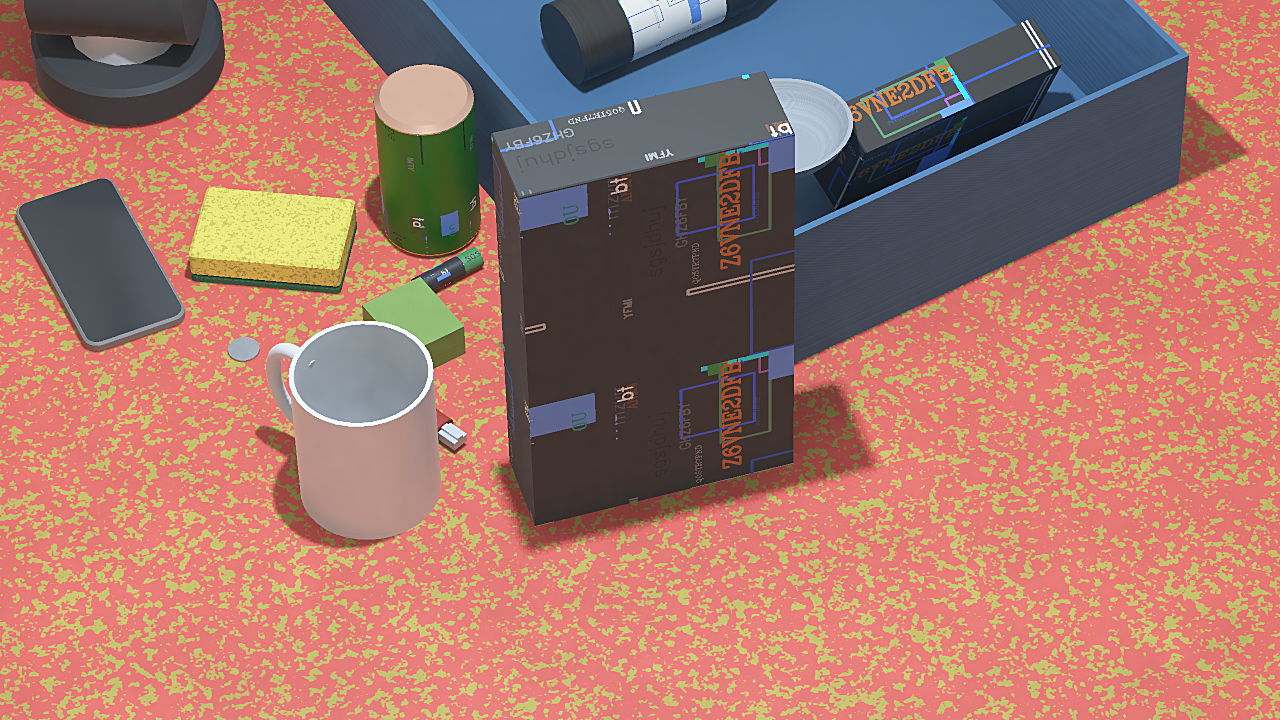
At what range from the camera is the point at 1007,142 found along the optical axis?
3304mm

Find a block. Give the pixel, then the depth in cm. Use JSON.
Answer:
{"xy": [420, 319], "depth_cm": 333.0}

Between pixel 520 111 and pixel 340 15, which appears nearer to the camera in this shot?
pixel 520 111

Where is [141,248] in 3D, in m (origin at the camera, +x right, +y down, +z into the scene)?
(-0.335, -0.075, 3.404)

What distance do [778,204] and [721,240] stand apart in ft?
0.137

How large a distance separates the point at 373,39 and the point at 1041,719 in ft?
2.416

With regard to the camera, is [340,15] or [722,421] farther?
[340,15]

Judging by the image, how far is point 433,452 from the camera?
3.220m

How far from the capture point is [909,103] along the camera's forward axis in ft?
11.031

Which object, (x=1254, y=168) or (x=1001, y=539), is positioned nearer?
(x=1001, y=539)

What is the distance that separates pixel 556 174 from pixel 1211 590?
1.669ft

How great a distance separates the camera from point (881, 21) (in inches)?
139.77

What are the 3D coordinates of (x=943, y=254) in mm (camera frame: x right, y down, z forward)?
(200, -70, 3345)

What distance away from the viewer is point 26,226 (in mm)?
3420

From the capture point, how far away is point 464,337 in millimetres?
3333

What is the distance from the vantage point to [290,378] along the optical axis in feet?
10.448

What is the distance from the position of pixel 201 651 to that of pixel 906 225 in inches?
21.22

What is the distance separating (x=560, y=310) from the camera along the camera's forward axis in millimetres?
3102

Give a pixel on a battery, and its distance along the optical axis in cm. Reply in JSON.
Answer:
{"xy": [452, 269], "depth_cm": 337.9}
